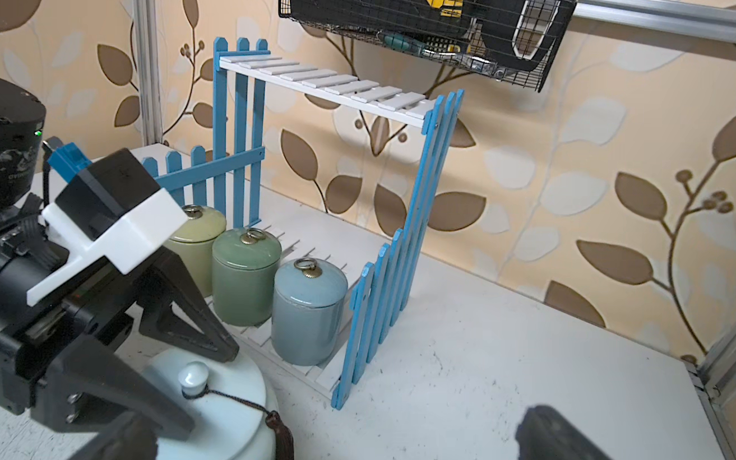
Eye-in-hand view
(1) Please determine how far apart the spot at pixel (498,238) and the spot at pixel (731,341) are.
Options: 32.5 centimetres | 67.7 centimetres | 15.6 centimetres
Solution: 32.5 centimetres
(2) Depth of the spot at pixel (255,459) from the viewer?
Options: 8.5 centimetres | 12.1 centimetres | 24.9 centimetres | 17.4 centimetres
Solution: 24.9 centimetres
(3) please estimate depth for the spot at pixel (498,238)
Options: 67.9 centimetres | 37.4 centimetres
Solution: 67.9 centimetres
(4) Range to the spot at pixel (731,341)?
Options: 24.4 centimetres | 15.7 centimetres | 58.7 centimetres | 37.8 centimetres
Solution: 58.7 centimetres
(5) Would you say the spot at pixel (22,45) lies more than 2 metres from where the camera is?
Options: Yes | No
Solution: No
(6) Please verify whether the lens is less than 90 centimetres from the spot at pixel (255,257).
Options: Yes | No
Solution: Yes
